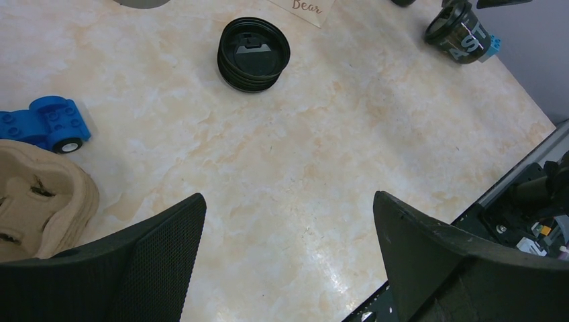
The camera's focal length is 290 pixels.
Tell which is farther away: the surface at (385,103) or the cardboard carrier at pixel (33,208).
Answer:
The more distant is the surface at (385,103).
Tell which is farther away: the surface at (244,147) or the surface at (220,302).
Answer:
The more distant is the surface at (244,147).
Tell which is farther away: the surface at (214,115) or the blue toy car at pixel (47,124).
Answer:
The more distant is the surface at (214,115).
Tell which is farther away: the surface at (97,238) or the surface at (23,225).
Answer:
The more distant is the surface at (97,238).
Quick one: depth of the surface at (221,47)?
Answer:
Approximately 36.8 centimeters.
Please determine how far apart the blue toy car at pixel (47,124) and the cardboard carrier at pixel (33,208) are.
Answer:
I'd say 9.7 centimeters.
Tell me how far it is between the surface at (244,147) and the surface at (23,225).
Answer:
~23.5 centimeters
